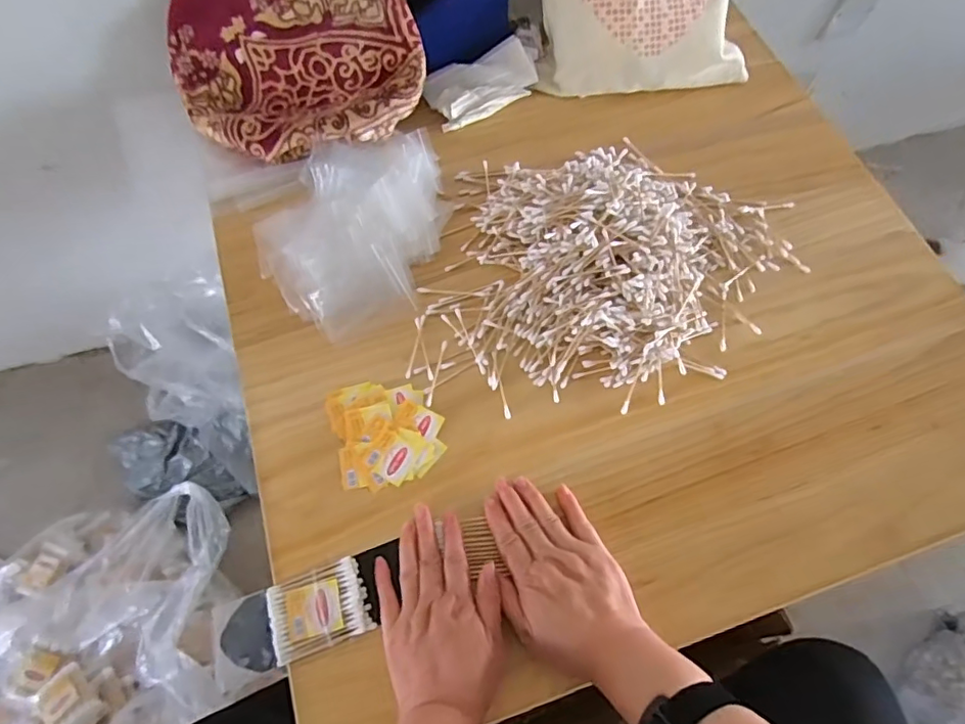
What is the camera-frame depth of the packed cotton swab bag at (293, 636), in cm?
46.9
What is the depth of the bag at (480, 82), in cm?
72.6
